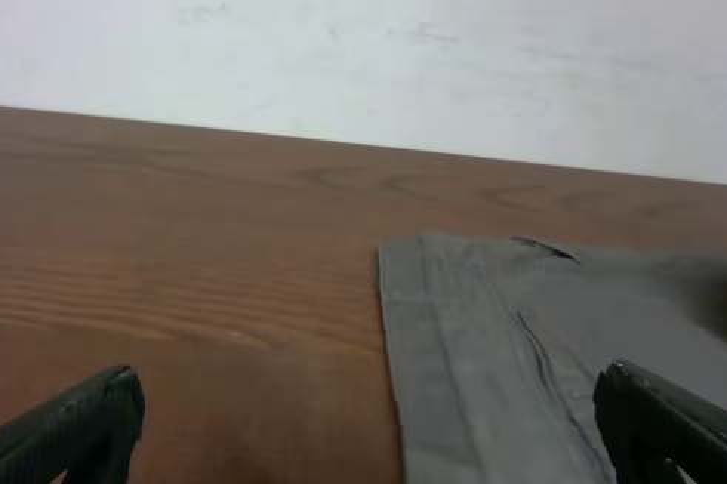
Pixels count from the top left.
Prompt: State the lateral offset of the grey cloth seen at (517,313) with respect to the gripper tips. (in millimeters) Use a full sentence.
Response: With respect to the gripper tips, the lateral displacement of the grey cloth seen at (517,313) is 113mm right.

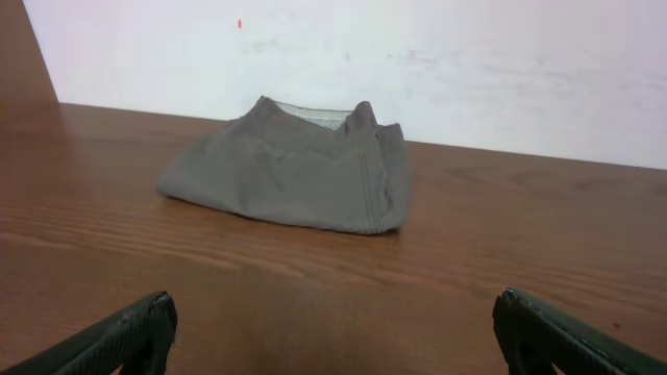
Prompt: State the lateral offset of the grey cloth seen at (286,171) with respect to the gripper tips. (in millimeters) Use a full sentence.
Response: With respect to the gripper tips, the lateral displacement of the grey cloth seen at (286,171) is 65mm left.

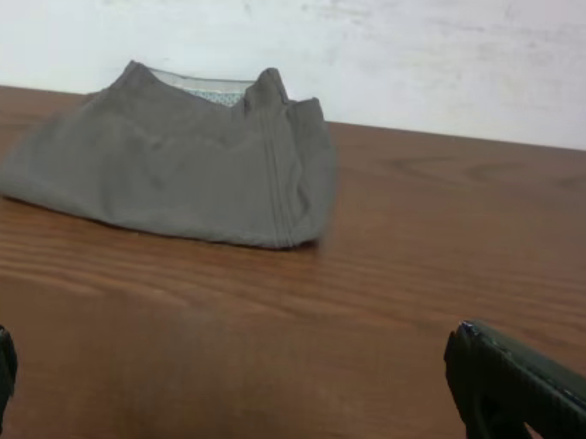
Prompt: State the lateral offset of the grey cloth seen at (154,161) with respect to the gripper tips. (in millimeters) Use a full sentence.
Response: With respect to the gripper tips, the lateral displacement of the grey cloth seen at (154,161) is 74mm left.

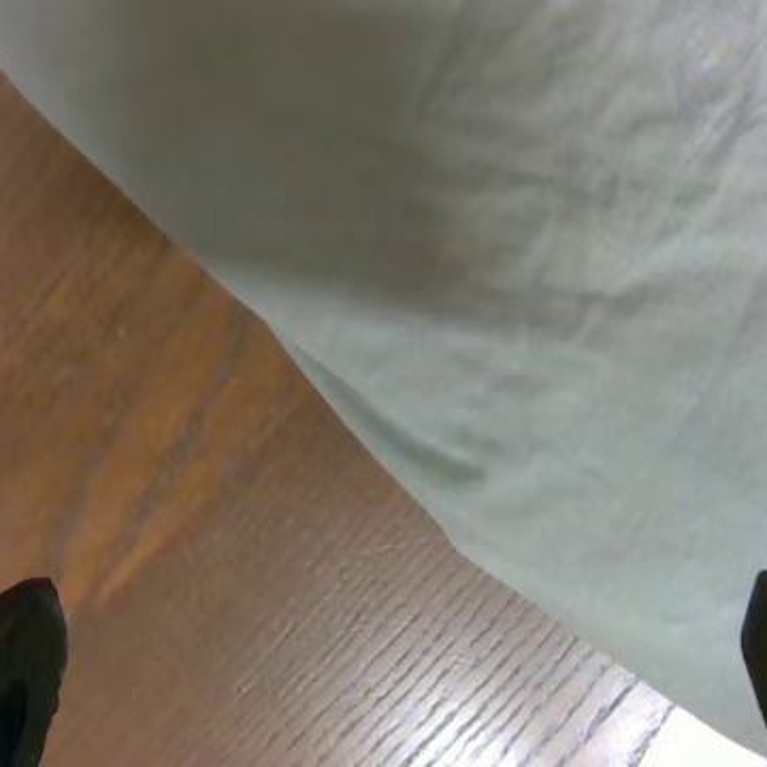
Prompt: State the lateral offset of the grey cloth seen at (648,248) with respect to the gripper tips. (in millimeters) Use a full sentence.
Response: With respect to the gripper tips, the lateral displacement of the grey cloth seen at (648,248) is 66mm right.

